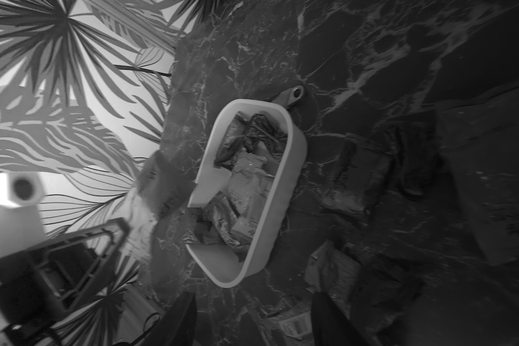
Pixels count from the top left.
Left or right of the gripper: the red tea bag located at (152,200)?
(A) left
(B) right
(A) left
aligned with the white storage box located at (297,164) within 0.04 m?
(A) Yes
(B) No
(B) No
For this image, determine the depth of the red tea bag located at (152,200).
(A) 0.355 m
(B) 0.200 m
(B) 0.200 m
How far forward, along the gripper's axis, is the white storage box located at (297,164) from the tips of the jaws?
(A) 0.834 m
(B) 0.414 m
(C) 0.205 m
(C) 0.205 m
